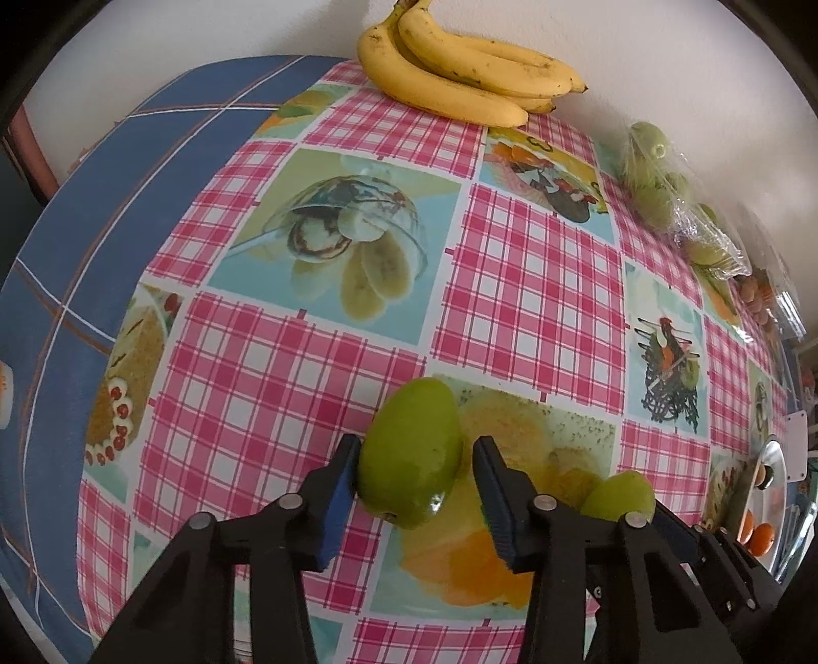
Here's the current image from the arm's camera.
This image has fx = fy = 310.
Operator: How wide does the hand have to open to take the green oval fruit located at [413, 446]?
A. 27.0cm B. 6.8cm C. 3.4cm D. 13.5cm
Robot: C.
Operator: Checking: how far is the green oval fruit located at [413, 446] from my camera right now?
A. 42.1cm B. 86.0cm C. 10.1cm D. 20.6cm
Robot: C.
